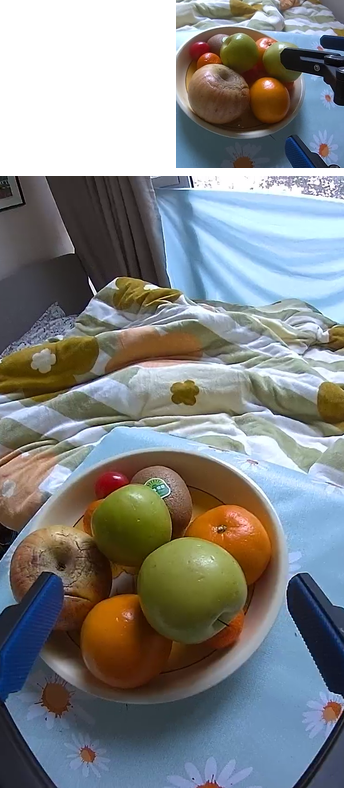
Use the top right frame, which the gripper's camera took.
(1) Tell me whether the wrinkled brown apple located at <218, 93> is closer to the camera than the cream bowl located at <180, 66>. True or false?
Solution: true
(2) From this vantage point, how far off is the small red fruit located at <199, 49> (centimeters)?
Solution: It's about 22.1 cm away.
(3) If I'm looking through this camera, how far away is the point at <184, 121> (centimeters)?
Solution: Looks like 19.0 cm.
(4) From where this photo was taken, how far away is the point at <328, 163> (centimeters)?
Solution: The camera is 21.3 cm from the point at <328, 163>.
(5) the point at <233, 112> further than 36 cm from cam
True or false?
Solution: false
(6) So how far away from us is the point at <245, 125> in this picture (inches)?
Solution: The camera is 7.8 in from the point at <245, 125>.
